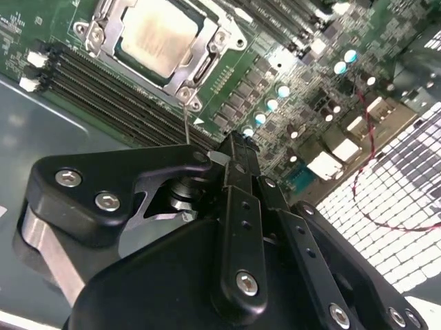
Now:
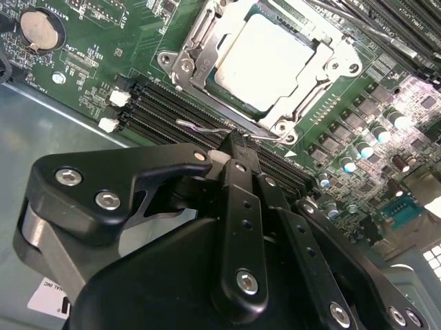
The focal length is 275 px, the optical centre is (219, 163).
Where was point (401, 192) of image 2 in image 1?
[294, 158]
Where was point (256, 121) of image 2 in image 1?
[162, 87]
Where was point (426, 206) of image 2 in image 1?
[308, 166]
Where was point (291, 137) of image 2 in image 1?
[197, 105]
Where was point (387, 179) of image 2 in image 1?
[286, 147]
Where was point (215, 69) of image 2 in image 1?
[121, 38]
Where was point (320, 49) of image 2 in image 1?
[206, 23]
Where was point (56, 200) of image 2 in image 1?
on the gripper
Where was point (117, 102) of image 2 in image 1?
[35, 63]
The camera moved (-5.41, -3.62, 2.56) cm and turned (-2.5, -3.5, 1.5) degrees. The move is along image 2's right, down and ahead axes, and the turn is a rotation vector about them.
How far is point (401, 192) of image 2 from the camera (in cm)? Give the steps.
Match in image 1: (294, 158)
Lens distortion: small
Without the rotation = (294, 158) rotated by (2.5, 3.5, -1.5) degrees = (312, 144)
Shift in x = 312 - 401 = -89 px
Pixels from centre = 312 - 219 = 93 px
Depth = (focal length · move right - pixels from centre · move ahead) / shift = (275 · (-5.41) - 93 · 2.56) / (-89) = (-1487.75 - 238.08) / (-89) = -1725.83 / (-89) = 19.4 cm
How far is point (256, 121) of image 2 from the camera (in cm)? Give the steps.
Match in image 1: (162, 87)
Lens distortion: small
Without the rotation = (162, 87) rotated by (2.5, 3.5, -1.5) degrees = (177, 76)
Shift in x = 177 - 256 = -79 px
Pixels from centre = 177 - 219 = -42 px
Depth = (focal length · move right - pixels from centre · move ahead) / shift = (275 · (-5.41) - (-42) · 2.56) / (-79) = (-1487.75 - (-107.52)) / (-79) = -1380.23 / (-79) = 17.5 cm
